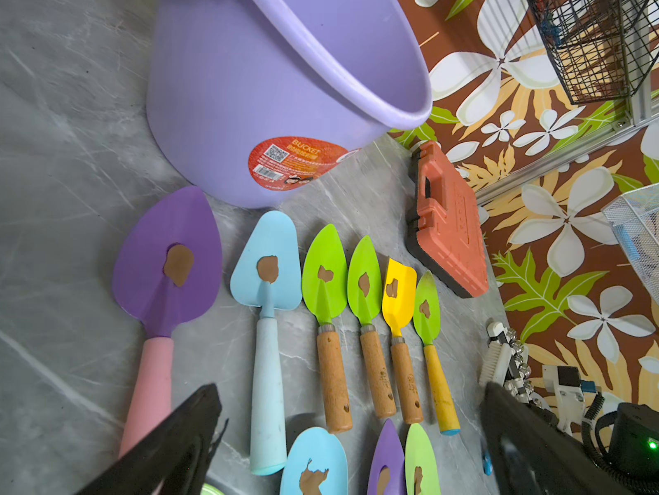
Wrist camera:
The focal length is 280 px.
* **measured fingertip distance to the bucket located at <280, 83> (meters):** 0.15
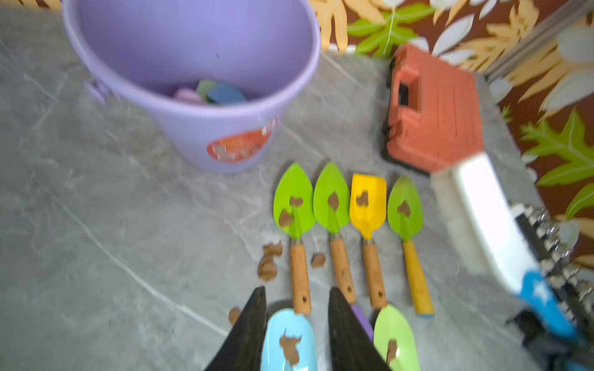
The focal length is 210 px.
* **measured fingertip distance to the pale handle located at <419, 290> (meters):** 0.29
